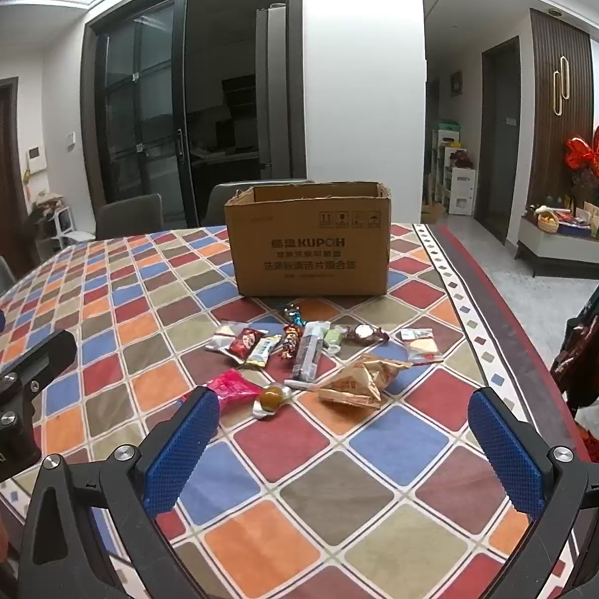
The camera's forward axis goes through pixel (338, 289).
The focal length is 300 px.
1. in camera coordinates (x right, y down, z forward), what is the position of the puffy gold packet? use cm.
1.2, 7.9, 27.0
